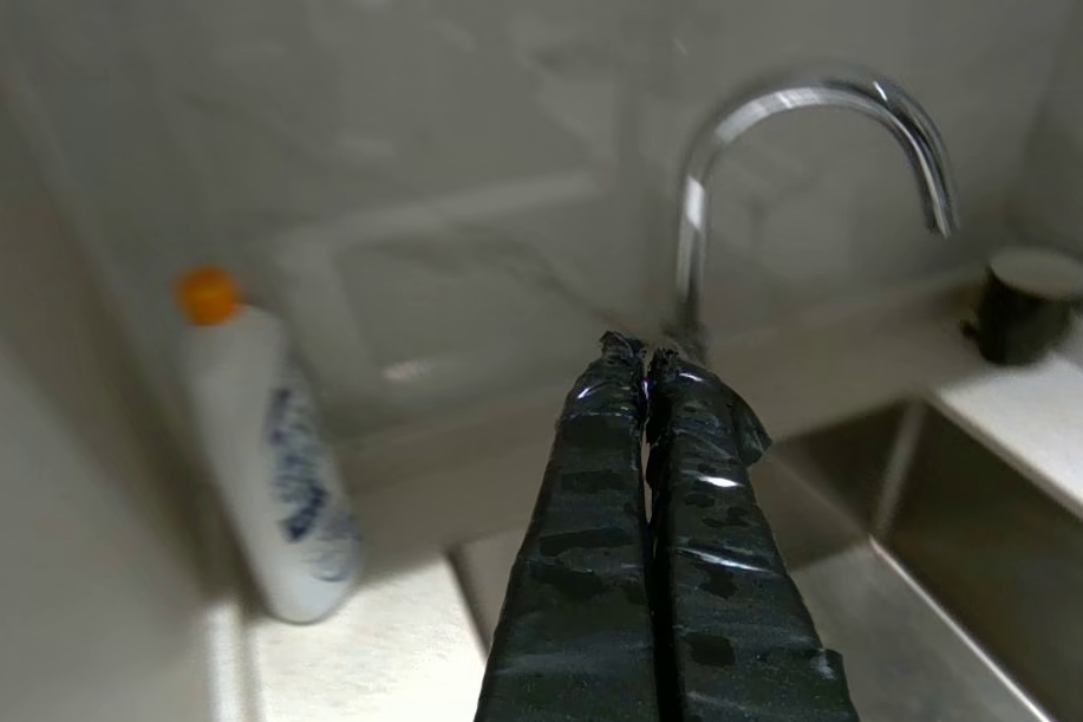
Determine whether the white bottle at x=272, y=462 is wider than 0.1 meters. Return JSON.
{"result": false}
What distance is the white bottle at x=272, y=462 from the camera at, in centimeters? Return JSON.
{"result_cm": 48.6}
